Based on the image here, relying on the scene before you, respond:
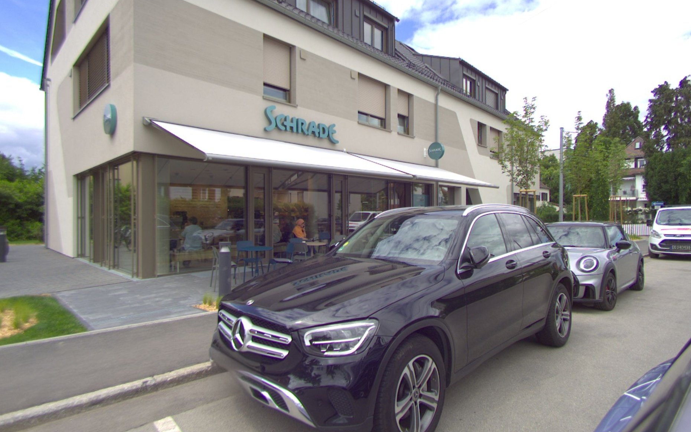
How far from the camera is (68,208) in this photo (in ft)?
41.4

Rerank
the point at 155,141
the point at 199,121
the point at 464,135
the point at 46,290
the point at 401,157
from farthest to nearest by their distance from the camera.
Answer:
the point at 464,135
the point at 401,157
the point at 199,121
the point at 155,141
the point at 46,290

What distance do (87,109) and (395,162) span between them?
9488mm

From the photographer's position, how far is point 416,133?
15357mm

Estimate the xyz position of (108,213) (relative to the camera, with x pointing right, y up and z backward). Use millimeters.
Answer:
(-6129, 70, -9464)

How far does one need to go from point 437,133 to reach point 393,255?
12.9 m

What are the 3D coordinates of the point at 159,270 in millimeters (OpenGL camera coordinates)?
(-4434, -1240, -8741)

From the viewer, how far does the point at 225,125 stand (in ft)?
30.0

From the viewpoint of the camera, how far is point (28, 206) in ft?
73.1

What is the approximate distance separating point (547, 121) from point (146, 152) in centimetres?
1421

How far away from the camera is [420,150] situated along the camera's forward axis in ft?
51.0

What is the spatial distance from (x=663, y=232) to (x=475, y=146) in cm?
846

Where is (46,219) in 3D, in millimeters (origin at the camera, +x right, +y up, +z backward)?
(-12625, -144, -15404)

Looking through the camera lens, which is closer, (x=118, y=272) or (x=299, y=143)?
(x=118, y=272)

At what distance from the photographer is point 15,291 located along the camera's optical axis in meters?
6.84

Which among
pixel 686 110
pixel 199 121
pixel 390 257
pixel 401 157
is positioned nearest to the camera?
pixel 390 257

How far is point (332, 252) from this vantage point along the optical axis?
408 cm

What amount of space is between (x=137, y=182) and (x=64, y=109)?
8.20m

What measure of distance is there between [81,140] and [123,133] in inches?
173

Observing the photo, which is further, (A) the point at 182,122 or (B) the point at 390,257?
(A) the point at 182,122

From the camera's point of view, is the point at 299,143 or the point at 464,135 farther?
the point at 464,135

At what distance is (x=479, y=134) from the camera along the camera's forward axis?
20682 mm

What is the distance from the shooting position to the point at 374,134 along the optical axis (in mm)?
13378
